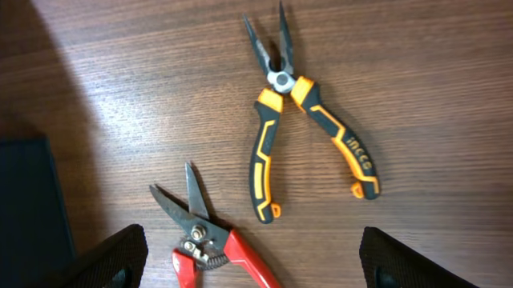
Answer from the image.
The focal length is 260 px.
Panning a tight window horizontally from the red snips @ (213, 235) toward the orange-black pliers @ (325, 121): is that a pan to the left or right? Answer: Right.
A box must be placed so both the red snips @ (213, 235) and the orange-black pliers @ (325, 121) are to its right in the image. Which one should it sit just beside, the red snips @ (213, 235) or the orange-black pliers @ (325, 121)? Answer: The red snips.
